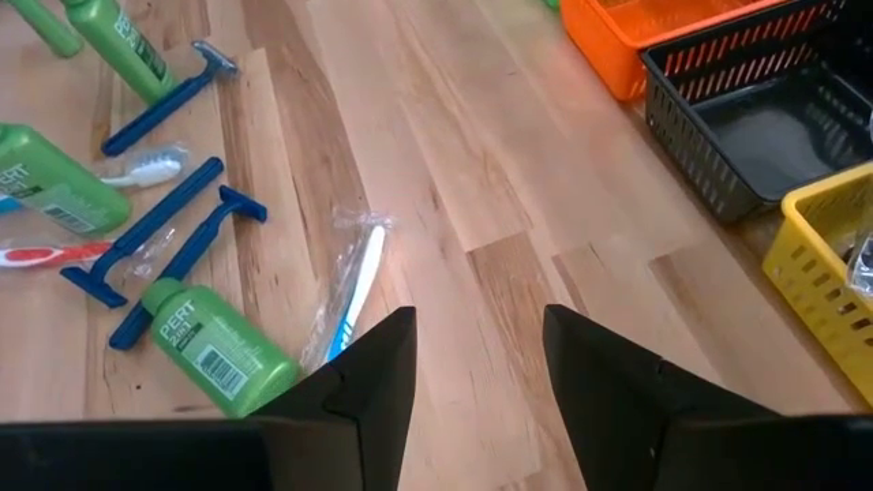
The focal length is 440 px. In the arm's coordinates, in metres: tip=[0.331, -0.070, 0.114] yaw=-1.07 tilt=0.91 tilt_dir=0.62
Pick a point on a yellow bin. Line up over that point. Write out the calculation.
Yellow bin: pixel (823, 209)
Going straight down, the gripper lands at: (504, 412)
Error right in the picture ≈ 0.154 m
Error up in the picture ≈ 0.080 m
Picture right, in the arm's axes = (cos(yaw), sin(yaw)) = (cos(-1.07), sin(-1.07)) = (0.480, -0.877)
Picture up, in the arm's axes = (-sin(yaw), cos(yaw)) = (0.877, 0.480)
Move = error right * picture right + error up * picture up = 0.154 * (0.480, -0.877) + 0.080 * (0.877, 0.480) = (0.144, -0.097) m
Target = tip + move = (0.331, -0.070) + (0.144, -0.097) = (0.475, -0.167) m
Distance to move = sqrt(0.144^2 + (-0.097)^2) = 0.174 m
Lined up before the move (within 0.02 m)? 0.174 >= 0.02, so no
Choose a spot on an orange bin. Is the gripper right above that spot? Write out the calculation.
Orange bin: pixel (614, 26)
Going straight down, the gripper lands at: (504, 412)
Error right in the picture ≈ 0.079 m
Error up in the picture ≈ 0.201 m
Picture right, in the arm's axes = (cos(yaw), sin(yaw)) = (cos(-1.07), sin(-1.07)) = (0.480, -0.877)
Picture up, in the arm's axes = (-sin(yaw), cos(yaw)) = (0.877, 0.480)
Move = error right * picture right + error up * picture up = 0.079 * (0.480, -0.877) + 0.201 * (0.877, 0.480) = (0.214, 0.027) m
Target = tip + move = (0.331, -0.070) + (0.214, 0.027) = (0.545, -0.043) m
Distance to move = sqrt(0.214^2 + 0.027^2) = 0.216 m
Lined up (within 0.02 m)? 0.216 >= 0.02, so no
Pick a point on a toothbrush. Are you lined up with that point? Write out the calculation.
Toothbrush: pixel (371, 261)
Going straight down, the gripper lands at: (504, 412)
Error right in the picture ≈ -0.070 m
Error up in the picture ≈ 0.083 m
Picture right, in the arm's axes = (cos(yaw), sin(yaw)) = (cos(-1.07), sin(-1.07)) = (0.480, -0.877)
Picture up, in the arm's axes = (-sin(yaw), cos(yaw)) = (0.877, 0.480)
Move = error right * picture right + error up * picture up = -0.070 * (0.480, -0.877) + 0.083 * (0.877, 0.480) = (0.039, 0.101) m
Target = tip + move = (0.331, -0.070) + (0.039, 0.101) = (0.370, 0.031) m
Distance to move = sqrt(0.039^2 + 0.101^2) = 0.108 m
Lined up (within 0.02 m)? 0.108 >= 0.02, so no
